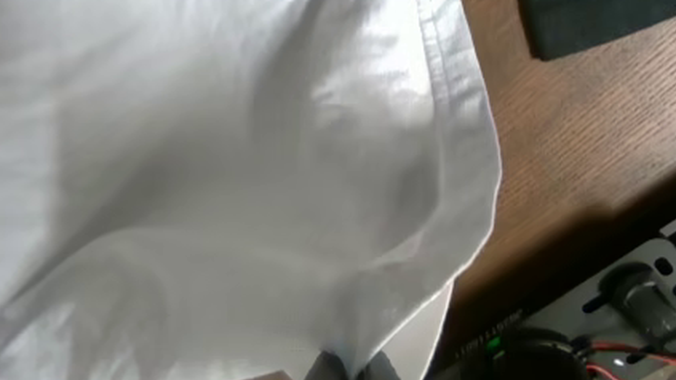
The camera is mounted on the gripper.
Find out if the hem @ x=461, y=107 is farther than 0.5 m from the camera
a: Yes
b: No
b: No
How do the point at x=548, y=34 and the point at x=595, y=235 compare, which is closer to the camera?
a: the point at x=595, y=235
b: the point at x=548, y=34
b: the point at x=548, y=34
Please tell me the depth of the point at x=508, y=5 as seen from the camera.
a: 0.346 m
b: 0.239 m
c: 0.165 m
b: 0.239 m
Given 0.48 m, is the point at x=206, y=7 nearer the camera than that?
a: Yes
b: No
a: Yes
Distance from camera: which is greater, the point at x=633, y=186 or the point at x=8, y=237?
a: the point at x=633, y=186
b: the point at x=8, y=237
b: the point at x=8, y=237
